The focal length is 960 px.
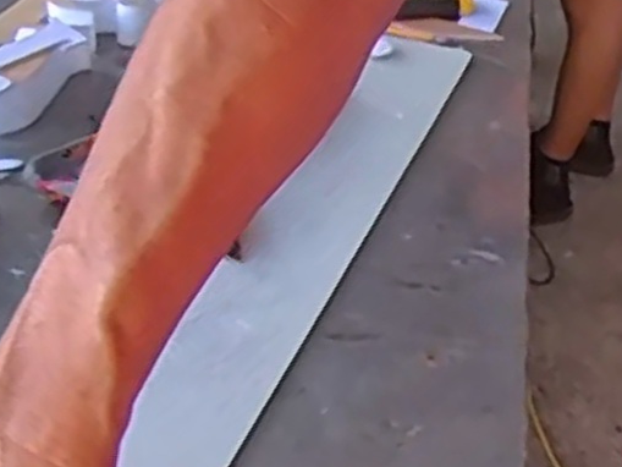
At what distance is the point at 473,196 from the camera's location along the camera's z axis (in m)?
0.747

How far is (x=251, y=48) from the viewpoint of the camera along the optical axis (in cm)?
32.4

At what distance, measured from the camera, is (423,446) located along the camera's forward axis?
53.2cm

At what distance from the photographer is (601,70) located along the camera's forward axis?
1.944m

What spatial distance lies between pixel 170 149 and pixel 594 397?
4.743 feet

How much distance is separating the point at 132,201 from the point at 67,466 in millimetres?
85

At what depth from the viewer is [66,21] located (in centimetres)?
87.0

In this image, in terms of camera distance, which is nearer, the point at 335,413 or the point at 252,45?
the point at 252,45

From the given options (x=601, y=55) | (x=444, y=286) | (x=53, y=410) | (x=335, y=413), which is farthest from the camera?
(x=601, y=55)

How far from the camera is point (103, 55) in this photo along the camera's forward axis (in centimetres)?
90.8

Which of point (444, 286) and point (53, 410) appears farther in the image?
point (444, 286)

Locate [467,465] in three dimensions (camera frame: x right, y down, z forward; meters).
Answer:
(0.086, 0.126, 0.528)

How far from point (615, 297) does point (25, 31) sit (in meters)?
1.385

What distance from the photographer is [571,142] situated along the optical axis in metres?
1.961

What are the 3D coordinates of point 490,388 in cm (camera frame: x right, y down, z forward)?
(10.7, 9.2, 57.3)

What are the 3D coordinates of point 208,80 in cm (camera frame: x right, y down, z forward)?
(-3.4, -5.2, 32.3)

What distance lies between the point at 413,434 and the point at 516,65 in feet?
1.763

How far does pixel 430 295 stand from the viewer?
2.121ft

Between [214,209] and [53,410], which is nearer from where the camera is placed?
[53,410]

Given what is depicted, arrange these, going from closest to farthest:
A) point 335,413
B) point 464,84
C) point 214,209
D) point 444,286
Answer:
point 214,209 < point 335,413 < point 444,286 < point 464,84

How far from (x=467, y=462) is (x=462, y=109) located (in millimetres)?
423

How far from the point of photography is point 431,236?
0.704m

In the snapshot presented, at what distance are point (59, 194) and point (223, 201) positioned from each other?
37.9 centimetres
